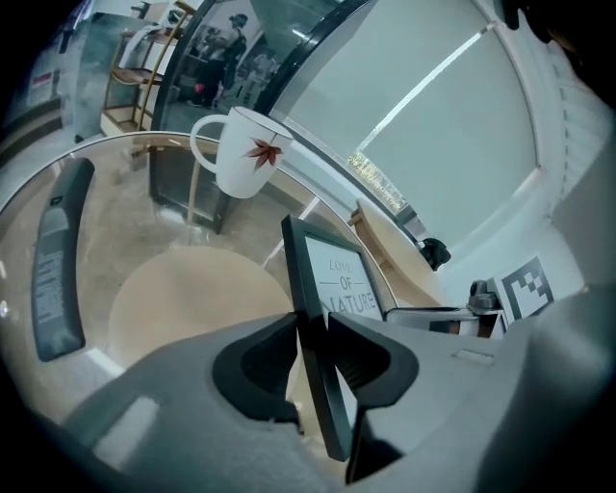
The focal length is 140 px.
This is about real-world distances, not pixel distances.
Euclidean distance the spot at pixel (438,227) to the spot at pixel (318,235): 178.6 centimetres.
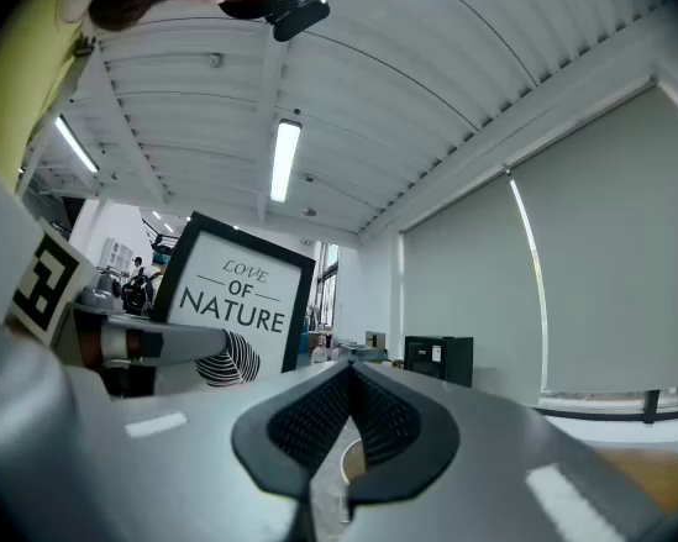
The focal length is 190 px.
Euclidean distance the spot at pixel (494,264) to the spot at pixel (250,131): 277.6 centimetres.
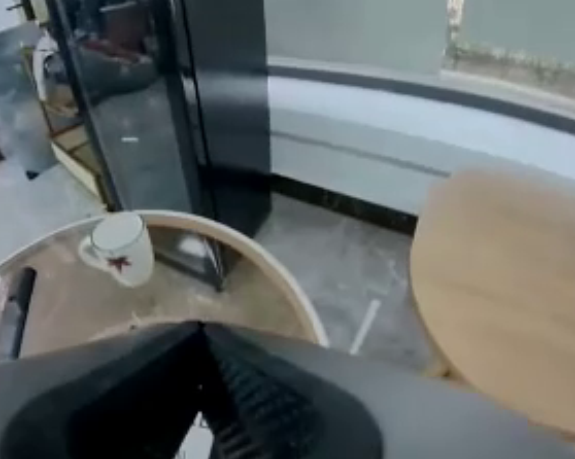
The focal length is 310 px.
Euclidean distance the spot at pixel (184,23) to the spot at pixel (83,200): 112.8 centimetres.
